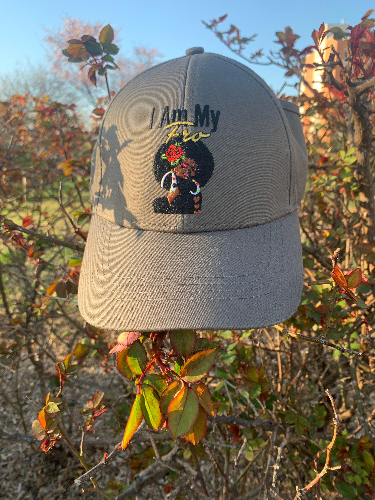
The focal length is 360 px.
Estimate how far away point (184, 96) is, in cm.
30.1
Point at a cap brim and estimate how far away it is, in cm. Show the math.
Location: (190, 276)
Edge pixels: (80, 282), (302, 272)
Apparent span = √((302 − 80)² + (282 − 272)²) = 222 px
Actual span ≈ 17.1 cm
Distance = focal length × actual span / apparent span = 360 × 17.1 / 222 = 27.7 cm
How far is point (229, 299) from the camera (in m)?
0.261
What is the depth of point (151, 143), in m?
0.295
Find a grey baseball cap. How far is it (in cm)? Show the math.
Location: (194, 201)
Edge pixels: (174, 327), (218, 55)
Apparent span = √((218 − 174)² + (327 − 55)²) = 276 px
Actual span ≈ 22.5 cm
Distance = focal length × actual span / apparent span = 360 × 22.5 / 276 = 29.3 cm
